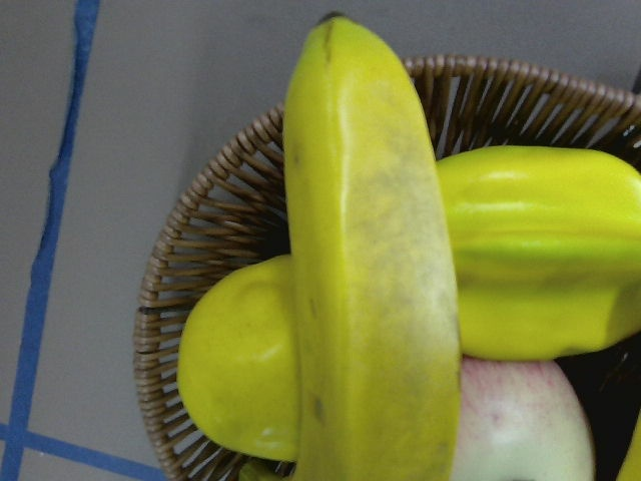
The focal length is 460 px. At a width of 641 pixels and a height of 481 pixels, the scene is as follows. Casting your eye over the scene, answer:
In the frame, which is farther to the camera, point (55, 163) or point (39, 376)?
point (39, 376)

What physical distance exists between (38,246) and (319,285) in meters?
0.166

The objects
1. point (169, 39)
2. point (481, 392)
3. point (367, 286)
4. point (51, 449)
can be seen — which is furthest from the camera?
point (51, 449)

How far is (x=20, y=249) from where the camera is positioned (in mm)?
216

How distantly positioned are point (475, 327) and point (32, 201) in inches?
7.74

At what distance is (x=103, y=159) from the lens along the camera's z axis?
0.205 meters

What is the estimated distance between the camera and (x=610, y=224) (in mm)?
142

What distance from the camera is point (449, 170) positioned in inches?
5.96

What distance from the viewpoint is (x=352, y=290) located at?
0.110 meters

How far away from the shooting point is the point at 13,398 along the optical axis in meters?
0.235

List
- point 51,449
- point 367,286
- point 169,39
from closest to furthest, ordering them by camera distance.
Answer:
point 367,286
point 169,39
point 51,449

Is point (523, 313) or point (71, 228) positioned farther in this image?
point (71, 228)

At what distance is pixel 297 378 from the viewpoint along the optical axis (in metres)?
0.140

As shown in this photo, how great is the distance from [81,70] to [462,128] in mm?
159

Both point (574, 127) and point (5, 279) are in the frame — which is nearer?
point (574, 127)

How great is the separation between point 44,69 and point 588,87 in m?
0.210

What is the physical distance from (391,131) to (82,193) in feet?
0.512

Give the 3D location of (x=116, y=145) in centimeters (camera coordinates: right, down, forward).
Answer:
(-9.0, -4.1, 20.3)

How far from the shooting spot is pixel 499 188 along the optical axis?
14.6 cm

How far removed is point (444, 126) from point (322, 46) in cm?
6.8

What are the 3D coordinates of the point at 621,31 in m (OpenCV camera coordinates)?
(0.120, -0.083, 0.185)

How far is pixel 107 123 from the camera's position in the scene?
0.201 metres

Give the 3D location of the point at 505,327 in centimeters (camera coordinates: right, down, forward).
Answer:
(5.8, 2.8, 14.6)
